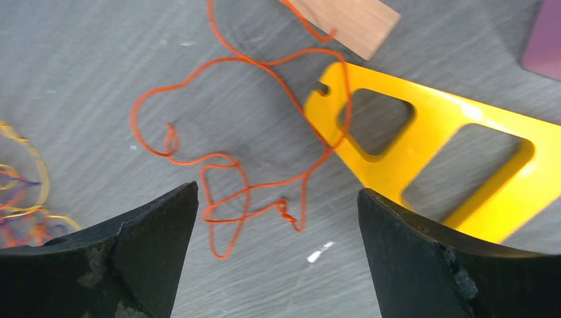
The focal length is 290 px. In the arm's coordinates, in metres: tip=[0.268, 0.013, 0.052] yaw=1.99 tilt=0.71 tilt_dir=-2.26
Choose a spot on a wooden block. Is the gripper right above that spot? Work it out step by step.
Wooden block: at (363, 19)
Going straight down, the gripper lands at: (299, 170)
Gap right in the picture ≈ 0.035 m
Gap up in the picture ≈ 0.086 m
Picture right, in the arm's axes = (cos(yaw), sin(yaw)) = (cos(1.99), sin(1.99)) = (-0.407, 0.913)
Picture up, in the arm's axes = (-sin(yaw), cos(yaw)) = (-0.913, -0.407)
Move = gap right × picture right + gap up × picture up = 0.035 × (-0.407, 0.913) + 0.086 × (-0.913, -0.407) = (-0.093, -0.003) m
Goal = tip + move = (0.268, 0.013) + (-0.093, -0.003) = (0.175, 0.010) m
Distance to move = √((-0.093)² + (-0.003)²) = 0.093 m
Lined up (within 0.02 m)? 0.093 ≥ 0.02, so no
